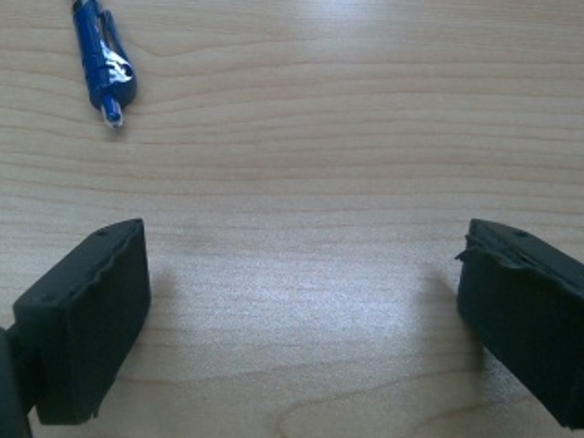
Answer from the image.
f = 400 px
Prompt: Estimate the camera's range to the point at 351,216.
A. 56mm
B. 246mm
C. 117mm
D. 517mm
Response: C

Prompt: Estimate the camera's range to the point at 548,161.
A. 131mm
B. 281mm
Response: A

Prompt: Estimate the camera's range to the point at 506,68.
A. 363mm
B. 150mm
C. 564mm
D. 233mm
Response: B

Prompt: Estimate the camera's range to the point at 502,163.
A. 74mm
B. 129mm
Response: B

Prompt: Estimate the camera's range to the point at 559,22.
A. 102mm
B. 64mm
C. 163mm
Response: C

